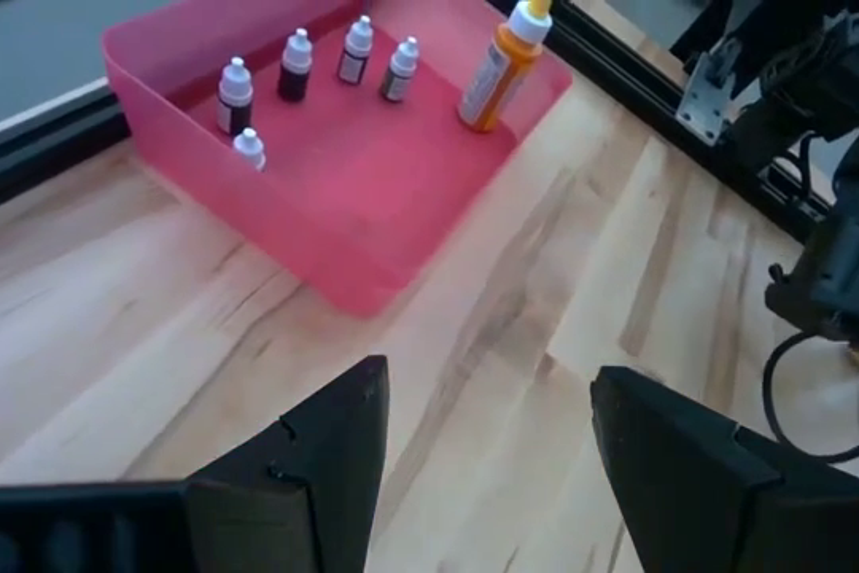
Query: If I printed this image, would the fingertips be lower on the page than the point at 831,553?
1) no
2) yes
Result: 1)
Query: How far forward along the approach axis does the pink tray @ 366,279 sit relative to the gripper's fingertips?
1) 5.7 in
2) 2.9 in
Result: 1)
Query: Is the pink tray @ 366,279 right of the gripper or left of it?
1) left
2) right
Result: 1)
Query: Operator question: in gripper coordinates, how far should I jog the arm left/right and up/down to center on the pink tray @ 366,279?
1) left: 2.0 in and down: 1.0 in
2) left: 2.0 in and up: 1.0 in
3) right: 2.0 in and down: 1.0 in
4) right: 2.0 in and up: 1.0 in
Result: 1)
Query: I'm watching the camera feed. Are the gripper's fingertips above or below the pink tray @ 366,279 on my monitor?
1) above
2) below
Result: 2)
